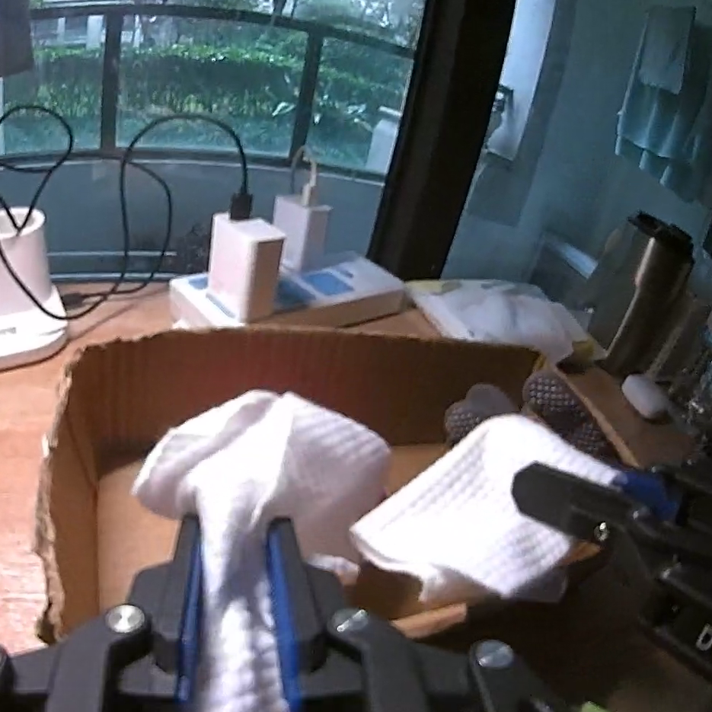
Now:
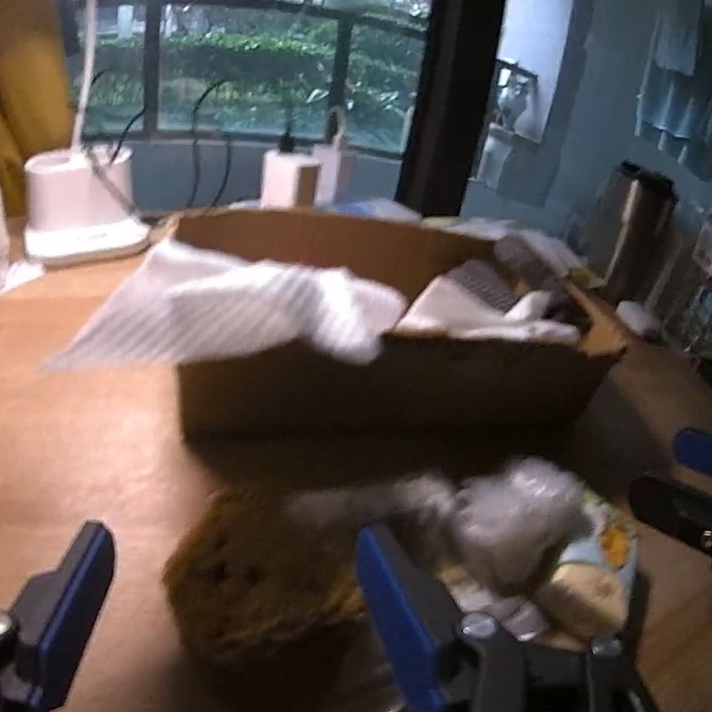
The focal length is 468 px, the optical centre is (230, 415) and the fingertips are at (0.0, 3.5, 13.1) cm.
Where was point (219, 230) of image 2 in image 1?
[140, 361]
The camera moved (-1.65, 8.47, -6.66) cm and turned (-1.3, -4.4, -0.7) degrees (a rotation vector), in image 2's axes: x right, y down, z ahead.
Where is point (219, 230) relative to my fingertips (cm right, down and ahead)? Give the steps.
Match in image 1: (140, 361)
Lens distortion: too large to triangulate
Depth ≈ 26.9 cm
Right of the camera ≈ -0.7 cm
Down from the camera ≈ -11.3 cm
Offset = (right, down, depth) − fingertips = (-0.7, -11.3, 26.9) − (0.0, 3.5, 13.1) = (-0.7, -14.8, 13.8) cm
Between the fingers? no
